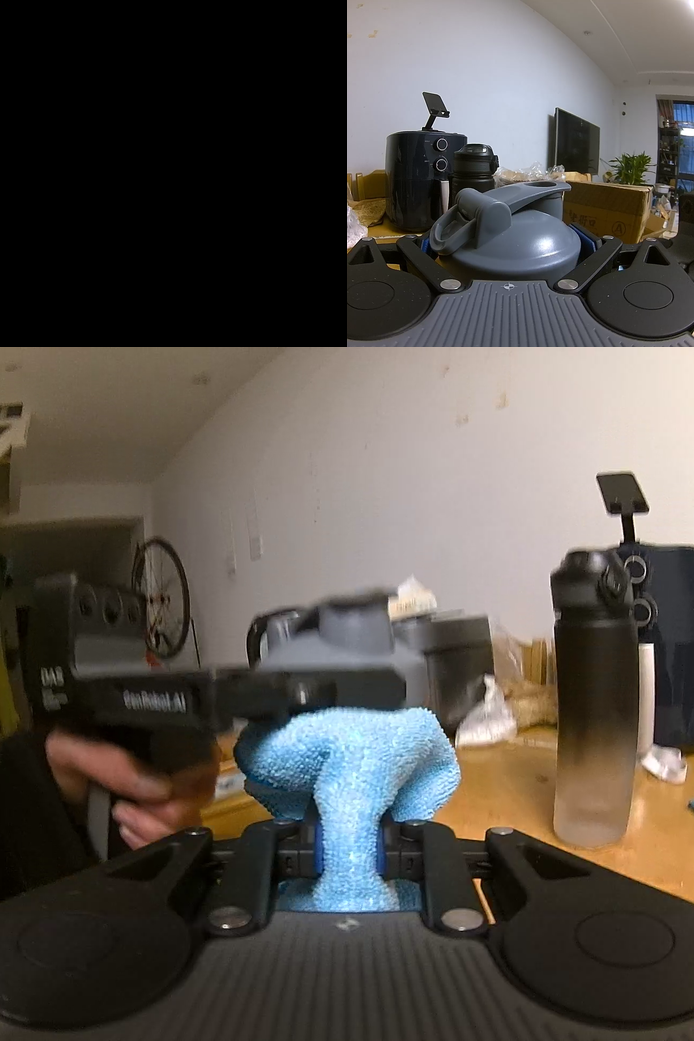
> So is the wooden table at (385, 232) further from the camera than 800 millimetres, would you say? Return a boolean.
False
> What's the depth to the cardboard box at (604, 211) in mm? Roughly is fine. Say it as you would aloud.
Four hundred sixty-nine millimetres.
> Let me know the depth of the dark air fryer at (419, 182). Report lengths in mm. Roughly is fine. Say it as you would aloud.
Four hundred seventy-six millimetres.
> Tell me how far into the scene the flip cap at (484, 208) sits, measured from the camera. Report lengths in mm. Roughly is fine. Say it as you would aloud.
Eighty-eight millimetres.
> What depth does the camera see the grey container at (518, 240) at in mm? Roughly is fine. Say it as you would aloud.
Ninety-four millimetres.
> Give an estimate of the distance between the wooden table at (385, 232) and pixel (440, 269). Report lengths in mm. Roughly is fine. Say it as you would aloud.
Five hundred thirty-five millimetres.
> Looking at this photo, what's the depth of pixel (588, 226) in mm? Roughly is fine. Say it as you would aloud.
Four hundred ninety-nine millimetres.
